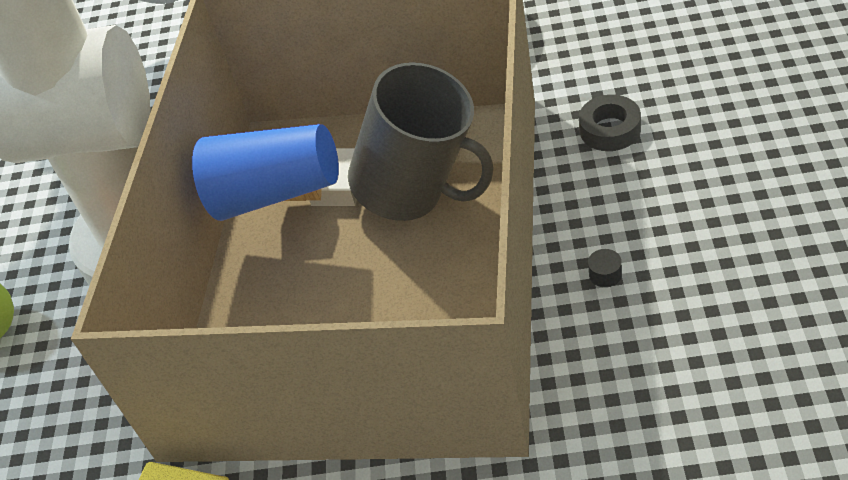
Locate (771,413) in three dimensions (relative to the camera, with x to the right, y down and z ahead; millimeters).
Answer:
(260, 130, 812)

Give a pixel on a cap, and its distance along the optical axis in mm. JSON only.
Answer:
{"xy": [605, 267], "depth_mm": 906}

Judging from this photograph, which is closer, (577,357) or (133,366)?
(133,366)

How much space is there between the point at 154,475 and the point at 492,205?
0.378 metres

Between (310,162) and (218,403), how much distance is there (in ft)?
0.719

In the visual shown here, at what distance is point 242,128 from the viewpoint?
3.615ft

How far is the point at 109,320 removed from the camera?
31.32 inches

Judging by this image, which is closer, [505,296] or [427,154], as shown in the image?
[505,296]

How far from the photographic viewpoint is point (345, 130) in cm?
109.4

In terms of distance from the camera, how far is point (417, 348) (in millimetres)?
725

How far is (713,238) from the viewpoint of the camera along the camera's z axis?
0.930 metres

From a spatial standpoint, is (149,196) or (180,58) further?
(180,58)

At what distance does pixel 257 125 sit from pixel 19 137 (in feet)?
0.992

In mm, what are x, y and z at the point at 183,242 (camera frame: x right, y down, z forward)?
(-208, 2, 938)

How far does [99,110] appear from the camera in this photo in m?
0.844

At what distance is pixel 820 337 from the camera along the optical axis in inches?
33.39

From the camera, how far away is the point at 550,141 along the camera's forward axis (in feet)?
3.411

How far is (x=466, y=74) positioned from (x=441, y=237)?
0.585ft
